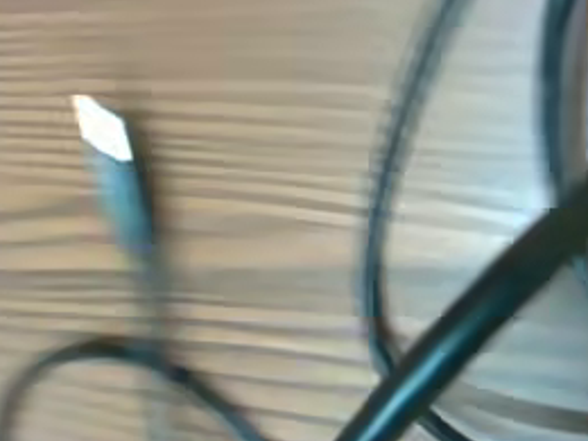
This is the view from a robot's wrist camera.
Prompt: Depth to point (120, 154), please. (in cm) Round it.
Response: around 23 centimeters

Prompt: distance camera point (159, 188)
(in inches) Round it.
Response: around 9 inches

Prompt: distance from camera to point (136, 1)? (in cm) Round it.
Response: around 21 centimeters

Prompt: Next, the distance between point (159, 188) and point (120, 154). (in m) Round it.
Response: around 0.02 meters

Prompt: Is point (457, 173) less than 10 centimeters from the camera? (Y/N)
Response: N

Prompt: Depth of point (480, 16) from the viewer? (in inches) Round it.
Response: around 6 inches

